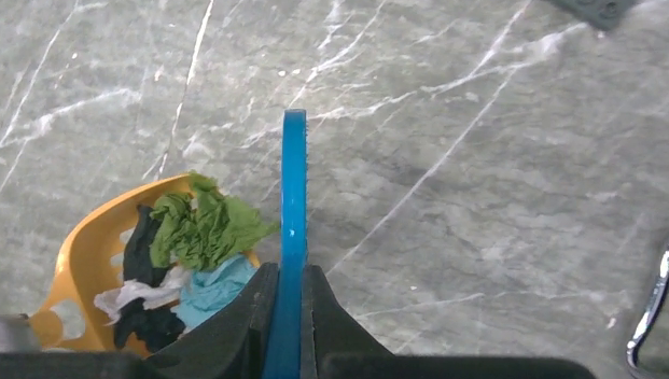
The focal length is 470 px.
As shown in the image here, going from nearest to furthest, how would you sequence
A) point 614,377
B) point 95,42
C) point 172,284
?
point 172,284, point 614,377, point 95,42

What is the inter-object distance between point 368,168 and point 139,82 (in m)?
0.190

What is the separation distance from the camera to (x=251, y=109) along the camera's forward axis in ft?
1.131

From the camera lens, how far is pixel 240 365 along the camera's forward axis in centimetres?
7.6

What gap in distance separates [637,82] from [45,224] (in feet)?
1.477

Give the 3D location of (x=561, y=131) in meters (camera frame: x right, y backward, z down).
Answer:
(0.146, -0.312, -0.037)

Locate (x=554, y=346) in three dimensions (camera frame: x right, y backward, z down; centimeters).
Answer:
(14.9, -31.9, 10.7)

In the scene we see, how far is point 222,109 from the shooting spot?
0.348 metres

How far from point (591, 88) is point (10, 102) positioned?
1.447 feet

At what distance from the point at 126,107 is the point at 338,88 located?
0.169 m

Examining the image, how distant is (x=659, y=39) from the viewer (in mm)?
300

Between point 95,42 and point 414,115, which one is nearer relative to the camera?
point 414,115

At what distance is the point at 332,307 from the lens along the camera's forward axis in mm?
104

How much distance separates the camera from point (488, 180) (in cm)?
32.0

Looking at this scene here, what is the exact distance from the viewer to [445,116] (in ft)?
1.059

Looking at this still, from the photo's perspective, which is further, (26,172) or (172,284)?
(26,172)

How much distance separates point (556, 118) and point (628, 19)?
7.1 centimetres

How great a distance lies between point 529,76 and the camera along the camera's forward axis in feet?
1.027

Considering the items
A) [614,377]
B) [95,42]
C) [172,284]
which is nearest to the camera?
[172,284]

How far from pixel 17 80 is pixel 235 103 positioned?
0.637 ft

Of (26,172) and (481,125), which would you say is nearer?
(481,125)

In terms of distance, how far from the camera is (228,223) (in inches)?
9.32

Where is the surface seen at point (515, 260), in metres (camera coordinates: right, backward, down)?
(0.122, -0.320, 0.048)
